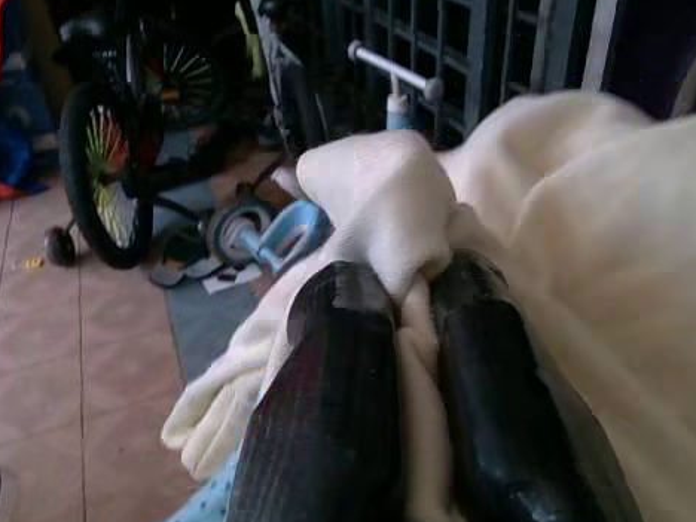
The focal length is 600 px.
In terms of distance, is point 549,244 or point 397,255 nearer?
point 397,255

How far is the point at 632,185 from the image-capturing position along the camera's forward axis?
13.3 cm

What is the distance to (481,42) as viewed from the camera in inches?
44.25

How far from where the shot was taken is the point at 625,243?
12.7cm

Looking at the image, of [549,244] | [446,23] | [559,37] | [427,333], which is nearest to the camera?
[427,333]

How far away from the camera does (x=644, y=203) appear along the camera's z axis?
13.0 centimetres

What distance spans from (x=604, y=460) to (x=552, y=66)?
3.685 feet

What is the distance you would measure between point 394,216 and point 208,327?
1.190 m

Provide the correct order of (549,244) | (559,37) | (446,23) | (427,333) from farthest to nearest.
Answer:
(446,23)
(559,37)
(549,244)
(427,333)

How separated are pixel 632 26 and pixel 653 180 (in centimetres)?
116.9

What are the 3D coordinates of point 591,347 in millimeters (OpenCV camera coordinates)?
(39, 14, 96)

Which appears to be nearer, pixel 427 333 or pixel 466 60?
pixel 427 333

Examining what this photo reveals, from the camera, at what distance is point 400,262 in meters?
0.082

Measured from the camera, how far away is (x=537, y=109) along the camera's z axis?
0.521 ft

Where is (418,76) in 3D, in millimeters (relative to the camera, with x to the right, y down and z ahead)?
(139, -362, 1166)

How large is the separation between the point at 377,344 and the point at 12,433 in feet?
3.944

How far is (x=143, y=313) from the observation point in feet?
4.198

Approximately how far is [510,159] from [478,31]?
1.078 m

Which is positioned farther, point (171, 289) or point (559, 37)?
point (171, 289)

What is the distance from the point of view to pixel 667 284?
11.9cm

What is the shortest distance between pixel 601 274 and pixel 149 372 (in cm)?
113.4

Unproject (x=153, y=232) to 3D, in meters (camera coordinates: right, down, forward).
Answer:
(-0.477, -0.071, 1.486)

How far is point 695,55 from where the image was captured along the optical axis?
113.8 cm
